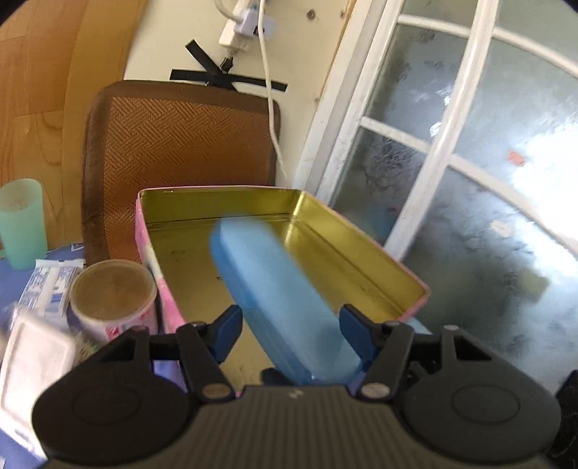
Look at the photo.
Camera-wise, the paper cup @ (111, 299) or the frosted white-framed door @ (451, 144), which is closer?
The paper cup is closer to the camera.
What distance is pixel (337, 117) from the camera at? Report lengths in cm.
Approximately 51.9cm.
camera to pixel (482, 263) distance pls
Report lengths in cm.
It's about 36.0cm away.
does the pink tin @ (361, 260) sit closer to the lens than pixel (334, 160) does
Yep
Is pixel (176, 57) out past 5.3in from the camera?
Yep
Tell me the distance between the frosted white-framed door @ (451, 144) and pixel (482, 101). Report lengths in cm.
Best guess: 9.8cm.
